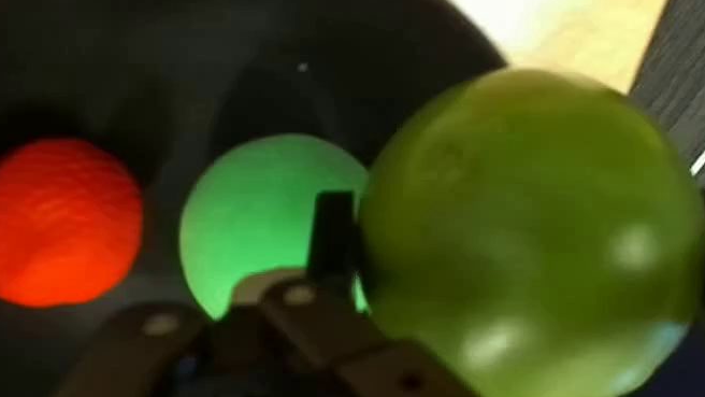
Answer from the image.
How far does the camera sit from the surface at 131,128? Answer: 9 inches.
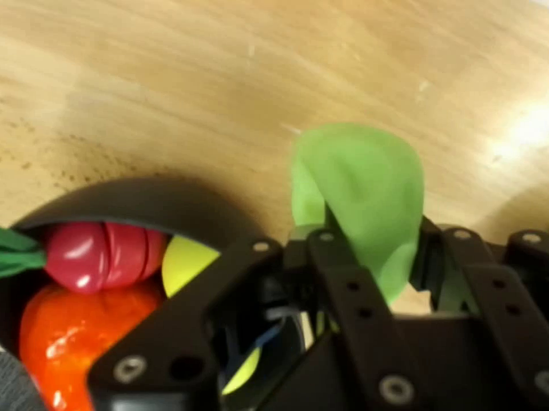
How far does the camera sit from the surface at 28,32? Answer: 7 inches.
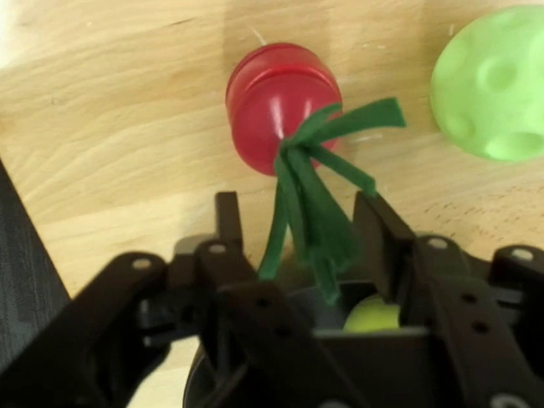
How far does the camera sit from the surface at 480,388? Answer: 3 inches.
